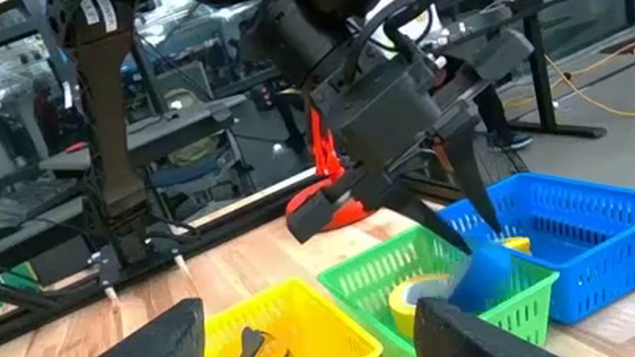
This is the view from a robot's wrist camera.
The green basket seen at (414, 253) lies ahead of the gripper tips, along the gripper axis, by 326mm.
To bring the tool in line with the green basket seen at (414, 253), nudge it right.
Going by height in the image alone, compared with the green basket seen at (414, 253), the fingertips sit lower.
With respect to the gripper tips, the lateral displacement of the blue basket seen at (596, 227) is 252mm to the right.
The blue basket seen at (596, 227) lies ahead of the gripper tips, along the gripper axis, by 285mm.
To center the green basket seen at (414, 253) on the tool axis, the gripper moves 120mm to the right and 124mm down.
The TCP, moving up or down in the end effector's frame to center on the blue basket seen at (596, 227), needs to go 84mm down.
